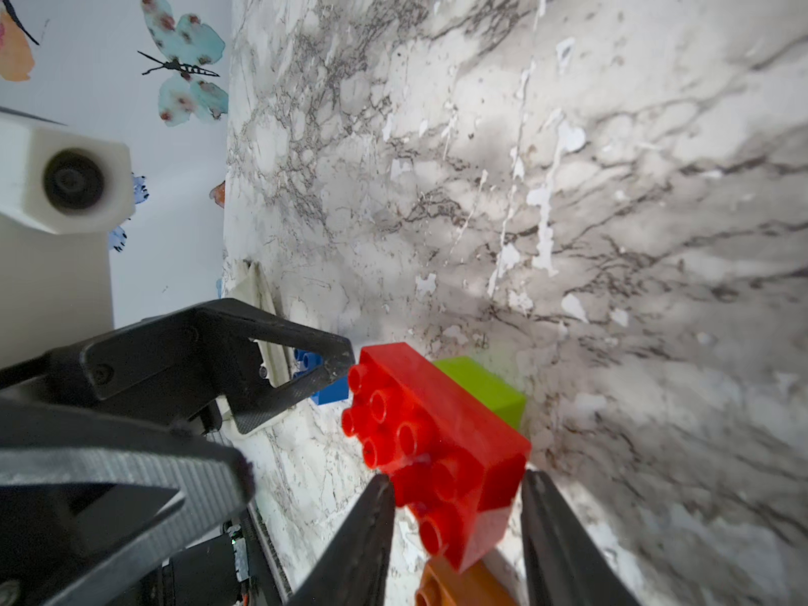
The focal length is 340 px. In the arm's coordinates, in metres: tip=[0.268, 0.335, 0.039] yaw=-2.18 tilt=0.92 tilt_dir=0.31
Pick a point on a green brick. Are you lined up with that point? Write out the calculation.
Green brick: pixel (504, 400)
Where the gripper would land if lowered straight down: (453, 495)
Error right in the picture ≈ 0.002 m
Error up in the picture ≈ 0.022 m
Picture right, in the arm's axes = (cos(yaw), sin(yaw)) = (cos(-2.18), sin(-2.18)) = (-0.572, -0.820)
Picture up, in the arm's axes = (-sin(yaw), cos(yaw)) = (0.820, -0.572)
Move = error right · picture right + error up · picture up = 0.002 · (-0.572, -0.820) + 0.022 · (0.820, -0.572) = (0.017, -0.014) m
Goal = tip + move = (0.268, 0.335) + (0.017, -0.014) = (0.285, 0.321) m
Length of the move = √(0.017² + (-0.014)²) = 0.022 m
Lined up (within 0.02 m)? 0.022 ≥ 0.02, so no
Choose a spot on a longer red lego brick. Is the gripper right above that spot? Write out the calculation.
Longer red lego brick: pixel (450, 453)
Where the gripper would land if lowered straight down: (453, 495)
Error right in the picture ≈ 0.009 m
Error up in the picture ≈ 0.016 m
Picture right, in the arm's axes = (cos(yaw), sin(yaw)) = (cos(-2.18), sin(-2.18)) = (-0.572, -0.820)
Picture up, in the arm's axes = (-sin(yaw), cos(yaw)) = (0.820, -0.572)
Move = error right · picture right + error up · picture up = 0.009 · (-0.572, -0.820) + 0.016 · (0.820, -0.572) = (0.008, -0.017) m
Goal = tip + move = (0.268, 0.335) + (0.008, -0.017) = (0.276, 0.318) m
Length of the move = √(0.008² + (-0.017)²) = 0.019 m
Lined up (within 0.02 m)? 0.019 < 0.02, so yes
